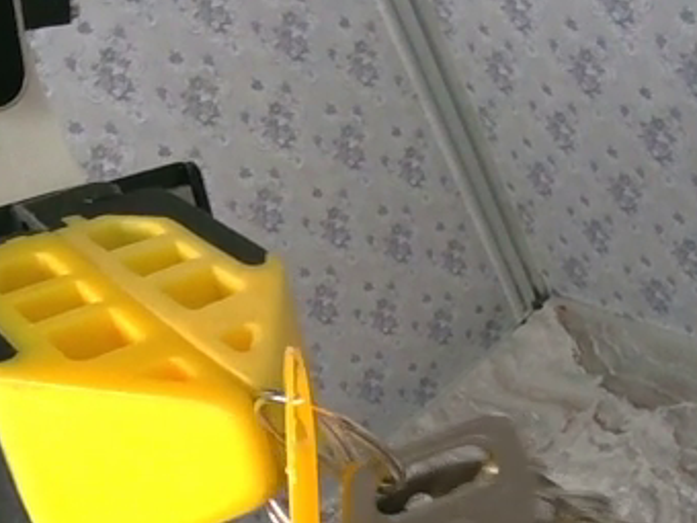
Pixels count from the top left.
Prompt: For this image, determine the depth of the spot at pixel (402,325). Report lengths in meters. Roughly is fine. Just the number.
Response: 0.97

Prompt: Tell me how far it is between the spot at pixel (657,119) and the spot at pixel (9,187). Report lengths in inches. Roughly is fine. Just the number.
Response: 26

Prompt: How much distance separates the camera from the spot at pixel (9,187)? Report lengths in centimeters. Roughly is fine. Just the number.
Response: 16

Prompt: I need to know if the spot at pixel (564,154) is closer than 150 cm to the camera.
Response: yes

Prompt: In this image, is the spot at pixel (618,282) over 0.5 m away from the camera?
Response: yes

